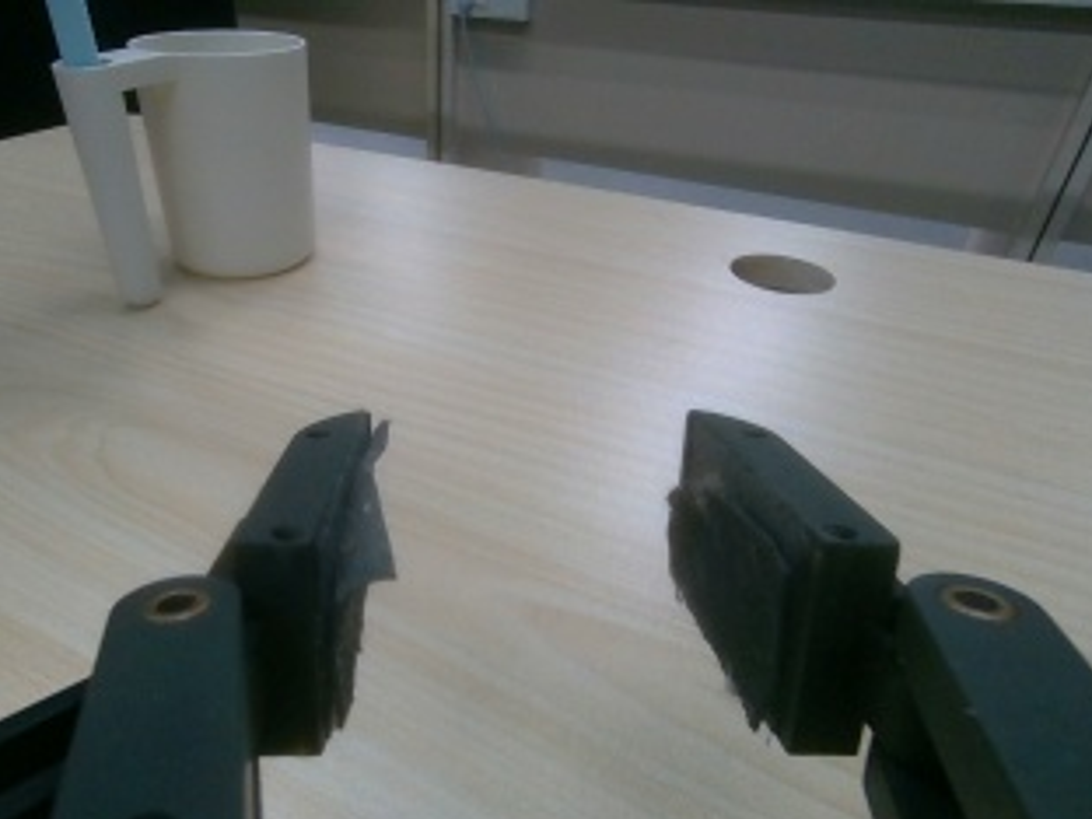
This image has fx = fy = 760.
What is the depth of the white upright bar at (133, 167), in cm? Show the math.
True size ≈ 9.5 cm
Opposite edges: (105, 55), (164, 289)
Apparent size = √((164 - 105)² + (289 - 55)²) = 241 px
Distance from the camera = focal length · true size / apparent size = 760 · 9.5 / 241 = 30.0 cm
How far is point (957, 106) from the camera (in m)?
1.265
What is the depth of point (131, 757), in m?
0.050
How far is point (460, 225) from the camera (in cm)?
42.3
